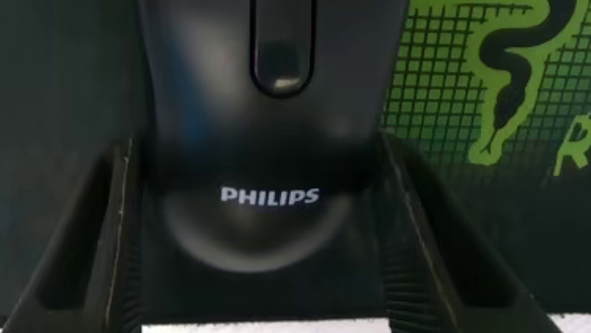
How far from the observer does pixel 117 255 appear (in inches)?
3.34

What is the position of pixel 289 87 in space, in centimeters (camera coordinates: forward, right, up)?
(9.7, -0.1, 1.5)

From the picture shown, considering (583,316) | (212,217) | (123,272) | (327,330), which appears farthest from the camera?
(583,316)

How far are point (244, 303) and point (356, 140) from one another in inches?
2.85

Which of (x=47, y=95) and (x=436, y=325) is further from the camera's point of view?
(x=47, y=95)

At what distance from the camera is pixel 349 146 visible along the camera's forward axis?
10.8 cm

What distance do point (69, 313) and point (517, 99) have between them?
0.13 m

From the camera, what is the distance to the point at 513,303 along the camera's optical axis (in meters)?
0.09

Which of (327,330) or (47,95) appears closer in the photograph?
(47,95)

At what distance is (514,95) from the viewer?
0.15 meters

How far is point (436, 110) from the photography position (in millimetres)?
147

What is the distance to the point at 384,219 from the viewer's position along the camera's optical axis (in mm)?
115

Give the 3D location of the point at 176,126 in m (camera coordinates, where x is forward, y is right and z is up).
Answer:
(0.101, -0.024, 0.008)

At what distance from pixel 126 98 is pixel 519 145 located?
0.367 feet

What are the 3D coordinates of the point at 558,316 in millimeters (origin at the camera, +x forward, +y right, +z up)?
(188, 88, -51)

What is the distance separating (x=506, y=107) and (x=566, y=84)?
18 mm

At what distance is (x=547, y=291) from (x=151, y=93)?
148mm

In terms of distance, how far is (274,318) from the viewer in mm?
161

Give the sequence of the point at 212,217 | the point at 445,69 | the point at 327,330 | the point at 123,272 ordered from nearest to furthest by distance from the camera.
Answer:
the point at 123,272, the point at 212,217, the point at 445,69, the point at 327,330

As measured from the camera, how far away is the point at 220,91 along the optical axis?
96 mm

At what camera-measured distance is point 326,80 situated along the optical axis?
9.9 centimetres

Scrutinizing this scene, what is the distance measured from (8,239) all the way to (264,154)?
81 millimetres

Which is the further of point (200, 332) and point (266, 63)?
point (200, 332)
